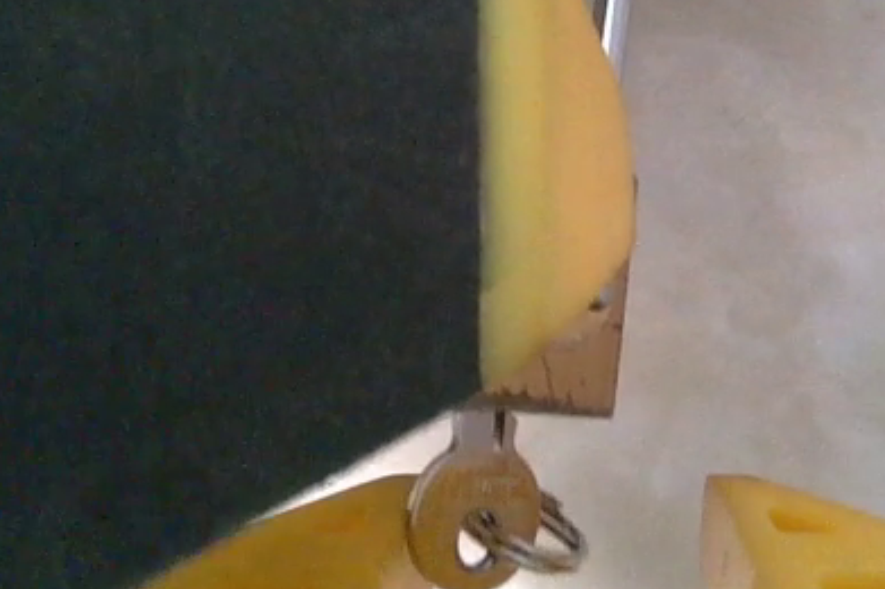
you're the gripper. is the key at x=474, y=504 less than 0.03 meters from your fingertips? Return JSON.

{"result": true}

